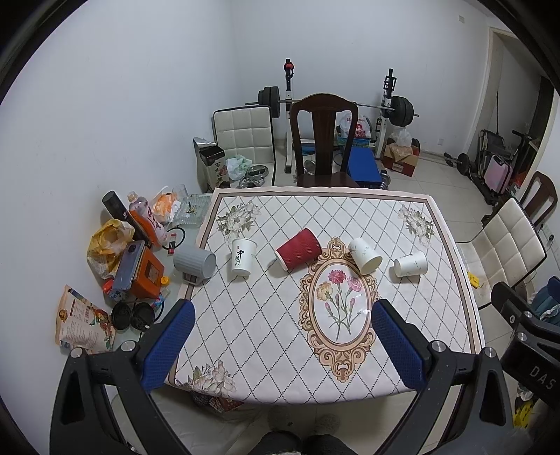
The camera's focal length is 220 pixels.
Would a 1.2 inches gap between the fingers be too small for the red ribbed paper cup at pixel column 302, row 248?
yes

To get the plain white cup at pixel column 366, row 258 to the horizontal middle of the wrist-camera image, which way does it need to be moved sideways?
left

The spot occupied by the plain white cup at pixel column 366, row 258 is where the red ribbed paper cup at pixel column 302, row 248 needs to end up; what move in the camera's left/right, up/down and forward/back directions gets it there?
6.5 inches to the right; 1.0 inches down; 1.1 inches back

